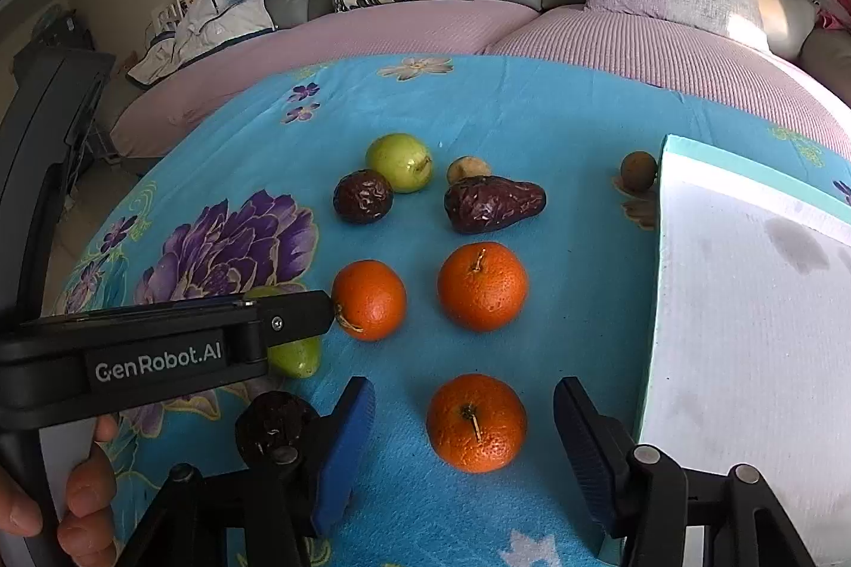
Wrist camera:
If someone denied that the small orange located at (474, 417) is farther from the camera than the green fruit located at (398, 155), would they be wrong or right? right
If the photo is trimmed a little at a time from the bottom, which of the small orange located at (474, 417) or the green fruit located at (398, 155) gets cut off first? the small orange
